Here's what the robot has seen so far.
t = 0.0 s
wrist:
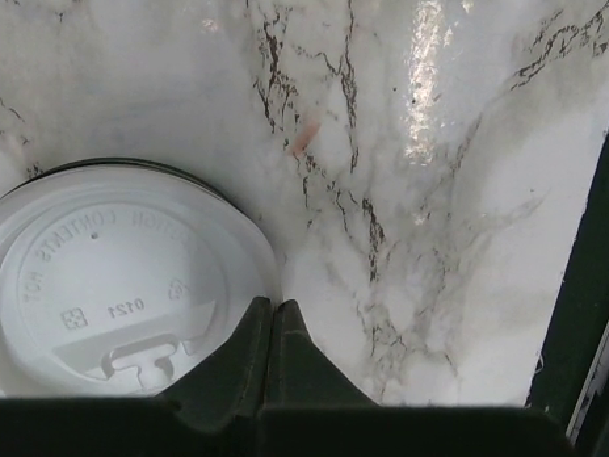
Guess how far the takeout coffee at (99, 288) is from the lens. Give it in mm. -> 151 millimetres
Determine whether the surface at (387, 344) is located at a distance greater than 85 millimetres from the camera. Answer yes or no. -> Yes
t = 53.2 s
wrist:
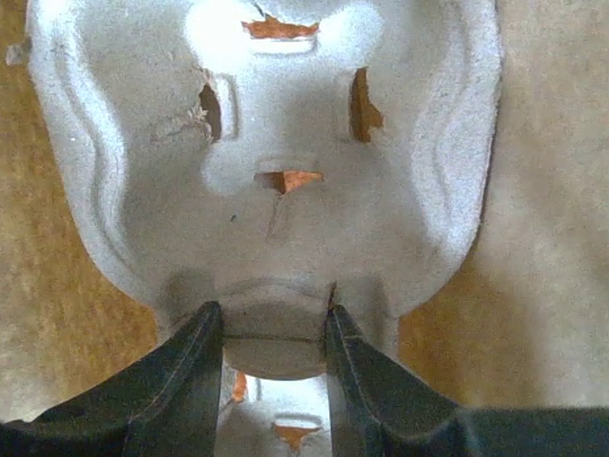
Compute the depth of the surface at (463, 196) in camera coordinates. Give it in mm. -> 135 millimetres
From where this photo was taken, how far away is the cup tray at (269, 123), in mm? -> 159 millimetres
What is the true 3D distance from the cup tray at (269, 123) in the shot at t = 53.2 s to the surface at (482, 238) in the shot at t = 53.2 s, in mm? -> 71 millimetres
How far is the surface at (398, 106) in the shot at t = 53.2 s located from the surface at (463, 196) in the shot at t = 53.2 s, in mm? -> 29 millimetres
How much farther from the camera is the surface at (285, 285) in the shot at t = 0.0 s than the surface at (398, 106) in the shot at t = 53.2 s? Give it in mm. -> 37 millimetres
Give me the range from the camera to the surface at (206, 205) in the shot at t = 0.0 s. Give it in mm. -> 149 millimetres
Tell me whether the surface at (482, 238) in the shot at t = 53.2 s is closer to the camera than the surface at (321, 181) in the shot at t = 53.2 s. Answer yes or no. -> Yes
